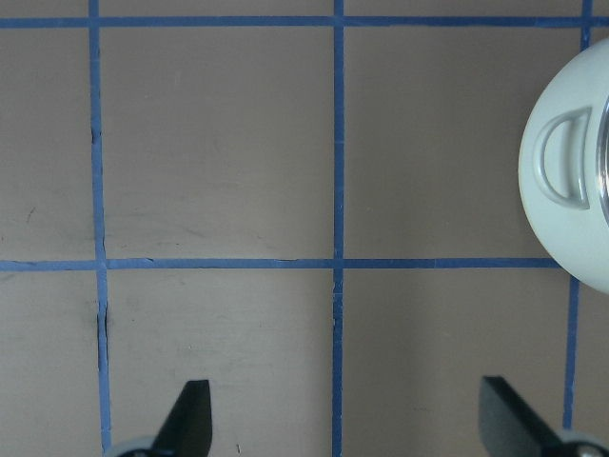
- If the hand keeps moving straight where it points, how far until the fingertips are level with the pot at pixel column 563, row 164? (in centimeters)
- About 17.4 cm.
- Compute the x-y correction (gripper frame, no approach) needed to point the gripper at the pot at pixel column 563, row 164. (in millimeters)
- 177 mm to the right, 88 mm up.
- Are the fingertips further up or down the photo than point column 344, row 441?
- Up.
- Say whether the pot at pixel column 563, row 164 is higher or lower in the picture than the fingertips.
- Higher.
